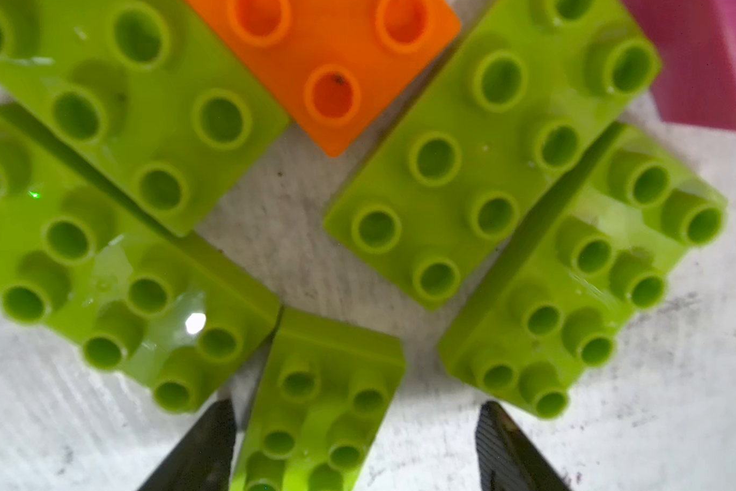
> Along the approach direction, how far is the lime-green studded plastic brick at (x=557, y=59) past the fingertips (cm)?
0.9 centimeters
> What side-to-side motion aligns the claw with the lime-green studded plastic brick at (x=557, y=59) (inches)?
1.5 inches right
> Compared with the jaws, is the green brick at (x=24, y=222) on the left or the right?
left
